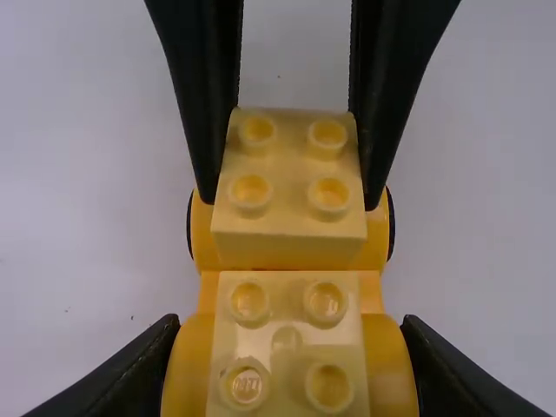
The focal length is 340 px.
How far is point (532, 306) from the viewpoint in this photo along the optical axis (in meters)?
0.11

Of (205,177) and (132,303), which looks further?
(132,303)

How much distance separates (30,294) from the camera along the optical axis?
11.6cm

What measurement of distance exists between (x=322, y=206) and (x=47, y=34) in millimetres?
204

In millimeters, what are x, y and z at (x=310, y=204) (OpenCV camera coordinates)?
(5, -2, 74)

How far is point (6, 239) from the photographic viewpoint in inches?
4.97

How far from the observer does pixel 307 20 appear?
183 mm

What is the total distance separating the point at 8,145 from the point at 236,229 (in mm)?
140

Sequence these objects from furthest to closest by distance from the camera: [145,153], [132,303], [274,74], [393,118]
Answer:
1. [274,74]
2. [145,153]
3. [132,303]
4. [393,118]

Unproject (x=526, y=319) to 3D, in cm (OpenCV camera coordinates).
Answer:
(7.7, 3.4, 10.7)

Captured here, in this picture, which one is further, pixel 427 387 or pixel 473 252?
pixel 473 252

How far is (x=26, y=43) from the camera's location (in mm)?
183

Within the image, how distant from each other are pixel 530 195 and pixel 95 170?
173mm

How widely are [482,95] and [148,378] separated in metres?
0.17

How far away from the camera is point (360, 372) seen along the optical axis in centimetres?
6.9

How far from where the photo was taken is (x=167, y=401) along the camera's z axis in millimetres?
71

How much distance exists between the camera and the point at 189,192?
13.3cm
